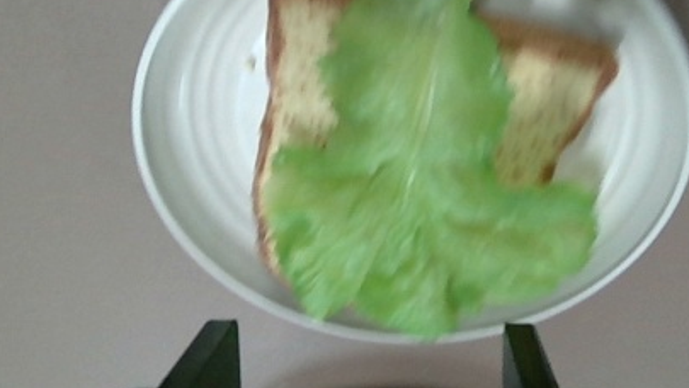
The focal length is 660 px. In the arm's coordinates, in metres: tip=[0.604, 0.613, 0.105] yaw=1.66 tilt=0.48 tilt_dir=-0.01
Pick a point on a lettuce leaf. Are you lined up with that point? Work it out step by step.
Lettuce leaf: at (393, 220)
Where the gripper would land: (394, 179)
Offset right in the picture ≈ -0.001 m
Offset up in the picture ≈ -0.018 m
Picture right, in the arm's axes = (cos(yaw), sin(yaw)) = (cos(1.66), sin(1.66)) = (-0.089, 0.996)
Picture up, in the arm's axes = (-sin(yaw), cos(yaw)) = (-0.996, -0.089)
Move = offset right × picture right + offset up × picture up = -0.001 × (-0.089, 0.996) + (-0.018) × (-0.996, -0.089) = (0.018, 0.001) m
Goal = tip + move = (0.604, 0.613) + (0.018, 0.001) = (0.622, 0.614) m
Length of the move = √(0.018² + 0.001²) = 0.018 m
Lined up (within 0.02 m)? 0.018 < 0.02, so yes
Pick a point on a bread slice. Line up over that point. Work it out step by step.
Bread slice: at (557, 68)
Where the gripper would land: (394, 179)
Offset right in the picture ≈ 0.053 m
Offset up in the picture ≈ 0.031 m
Picture right, in the arm's axes = (cos(yaw), sin(yaw)) = (cos(1.66), sin(1.66)) = (-0.089, 0.996)
Picture up, in the arm's axes = (-sin(yaw), cos(yaw)) = (-0.996, -0.089)
Move = offset right × picture right + offset up × picture up = 0.053 × (-0.089, 0.996) + 0.031 × (-0.996, -0.089) = (-0.036, 0.050) m
Goal = tip + move = (0.604, 0.613) + (-0.036, 0.050) = (0.568, 0.663) m
Length of the move = √((-0.036)² + 0.050²) = 0.062 m
Lined up before moving (within 0.02 m)? 0.062 ≥ 0.02, so no
